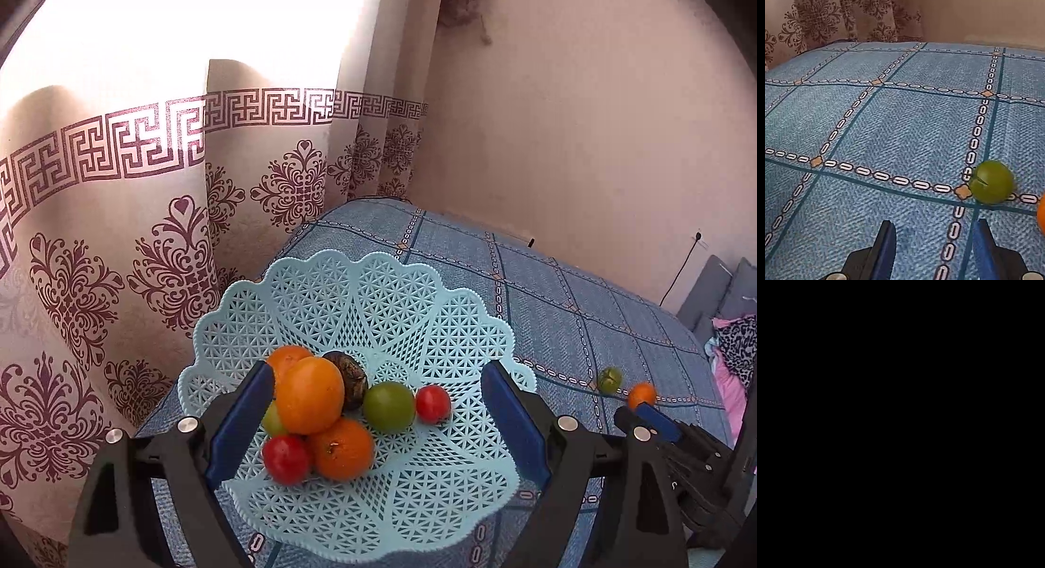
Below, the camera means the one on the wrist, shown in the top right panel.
The green fruit at (992, 181) is roughly 3 centimetres across.
The photo places the table at (1026, 140) at a depth of 22 centimetres.
The photo places the green fruit at (992, 181) at a depth of 17 centimetres.
